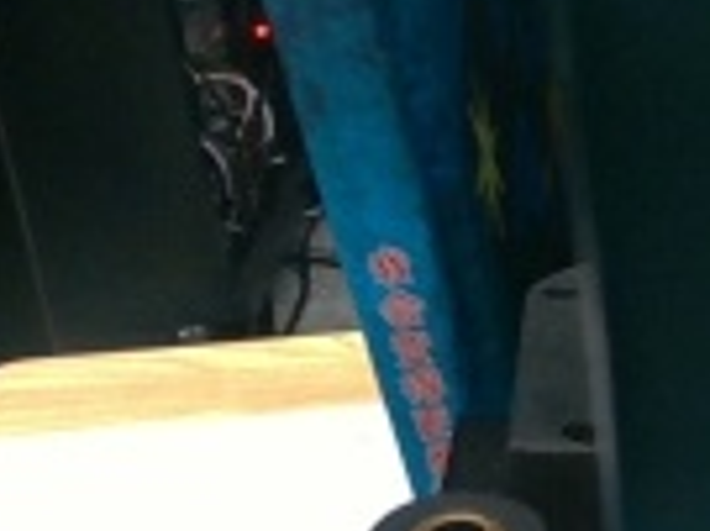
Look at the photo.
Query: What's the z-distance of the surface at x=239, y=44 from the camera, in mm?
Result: 1916 millimetres
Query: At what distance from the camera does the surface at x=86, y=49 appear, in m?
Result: 1.398 metres
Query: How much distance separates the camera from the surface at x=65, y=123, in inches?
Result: 54.5 inches
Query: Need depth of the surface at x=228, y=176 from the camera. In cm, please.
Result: 170.1 centimetres
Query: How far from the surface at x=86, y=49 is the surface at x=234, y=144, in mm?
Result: 386 millimetres
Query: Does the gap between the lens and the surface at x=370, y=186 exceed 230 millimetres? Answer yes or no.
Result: no
